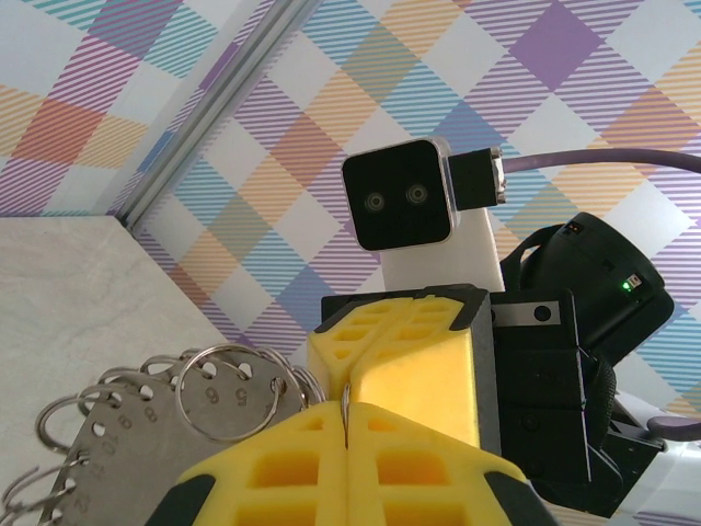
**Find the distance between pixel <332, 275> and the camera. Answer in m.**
0.717 metres

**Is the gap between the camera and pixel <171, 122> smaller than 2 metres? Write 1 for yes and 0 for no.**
1

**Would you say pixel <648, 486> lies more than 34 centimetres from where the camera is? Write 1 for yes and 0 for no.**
0

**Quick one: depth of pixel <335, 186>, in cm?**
69.8 centimetres

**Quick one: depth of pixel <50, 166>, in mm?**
562 millimetres

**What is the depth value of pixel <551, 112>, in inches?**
24.0 inches

